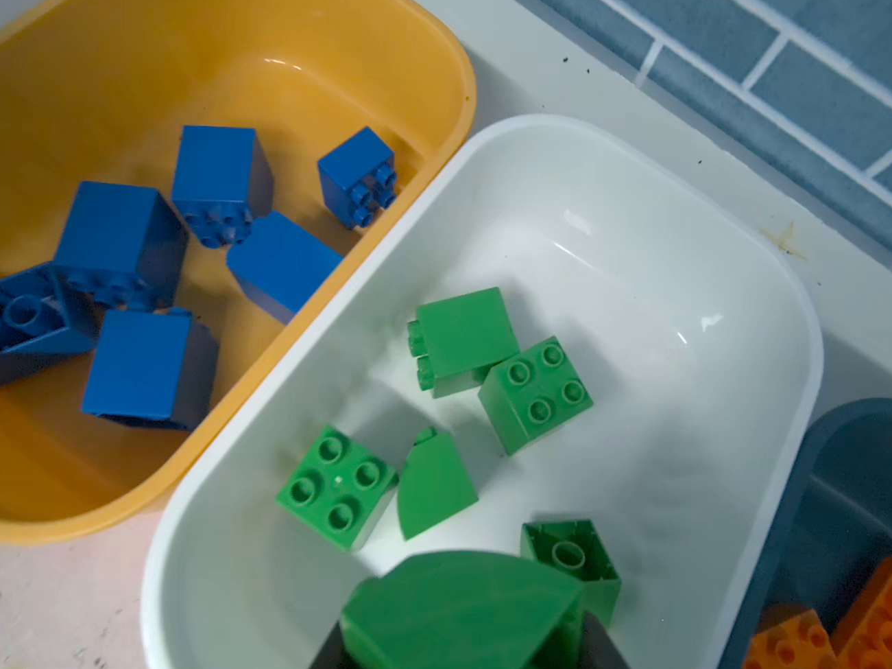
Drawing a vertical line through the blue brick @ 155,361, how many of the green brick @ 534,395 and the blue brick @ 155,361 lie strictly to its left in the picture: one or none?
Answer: none
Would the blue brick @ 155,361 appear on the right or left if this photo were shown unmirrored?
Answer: left
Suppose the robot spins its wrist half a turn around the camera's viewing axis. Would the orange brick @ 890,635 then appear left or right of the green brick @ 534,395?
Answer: left
